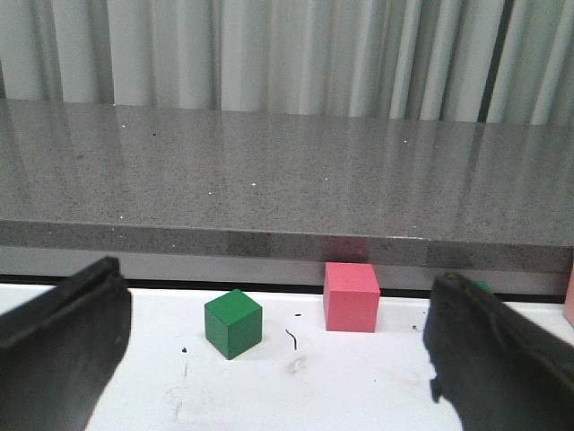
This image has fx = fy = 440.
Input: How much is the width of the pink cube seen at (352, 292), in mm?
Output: Approx. 64 mm.
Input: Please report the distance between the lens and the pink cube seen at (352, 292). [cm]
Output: Approx. 51 cm.
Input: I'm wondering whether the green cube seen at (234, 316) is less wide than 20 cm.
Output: Yes.
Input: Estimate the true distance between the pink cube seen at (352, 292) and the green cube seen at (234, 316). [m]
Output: Approx. 0.14 m.
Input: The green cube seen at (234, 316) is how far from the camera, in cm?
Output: Approx. 48 cm.
